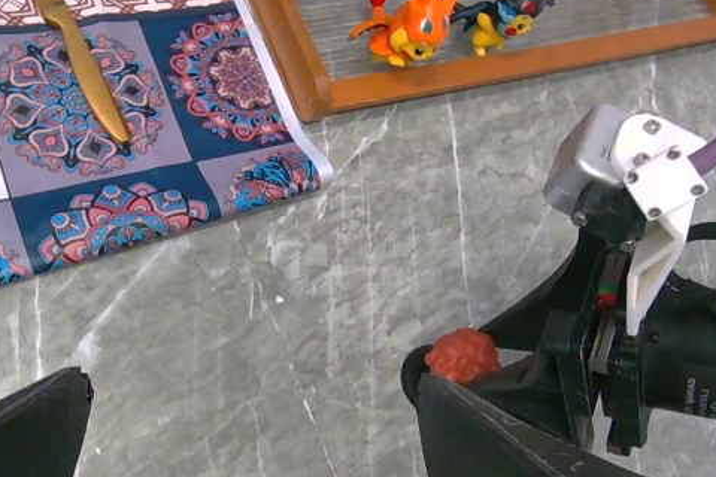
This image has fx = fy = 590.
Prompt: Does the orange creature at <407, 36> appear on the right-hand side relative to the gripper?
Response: yes

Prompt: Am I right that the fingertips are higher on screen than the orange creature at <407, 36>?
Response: no

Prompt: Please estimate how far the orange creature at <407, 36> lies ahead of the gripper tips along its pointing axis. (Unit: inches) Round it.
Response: 12 in

